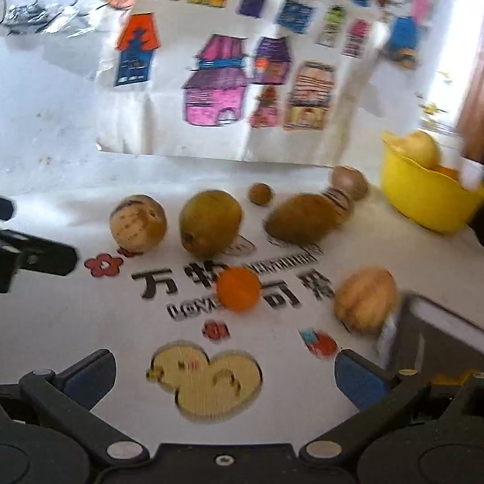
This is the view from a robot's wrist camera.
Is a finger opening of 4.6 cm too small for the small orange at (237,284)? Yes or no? No
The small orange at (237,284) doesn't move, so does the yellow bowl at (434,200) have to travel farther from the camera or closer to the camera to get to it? Closer
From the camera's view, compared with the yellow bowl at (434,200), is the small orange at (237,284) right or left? Left
